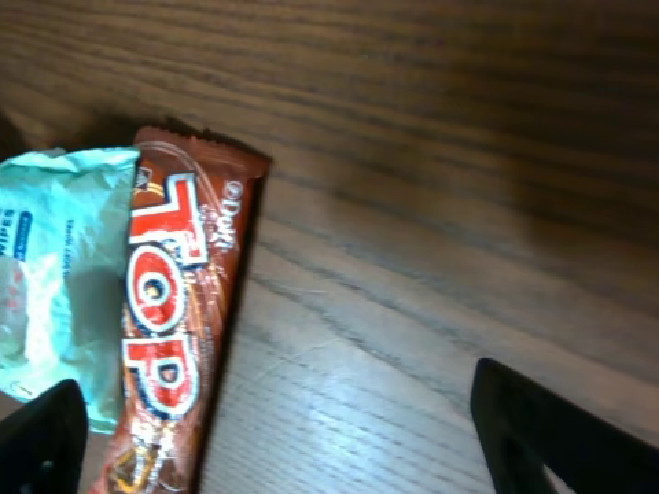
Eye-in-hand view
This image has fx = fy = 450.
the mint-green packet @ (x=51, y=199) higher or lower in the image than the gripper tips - Higher.
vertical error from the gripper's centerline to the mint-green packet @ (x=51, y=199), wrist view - Up 2 cm.
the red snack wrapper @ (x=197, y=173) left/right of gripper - Left.
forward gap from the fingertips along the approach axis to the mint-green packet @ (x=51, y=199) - 8 cm.
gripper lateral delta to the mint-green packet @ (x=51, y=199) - Left 8 cm.
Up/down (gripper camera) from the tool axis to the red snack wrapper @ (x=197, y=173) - Up.
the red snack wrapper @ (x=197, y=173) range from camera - 16 cm.
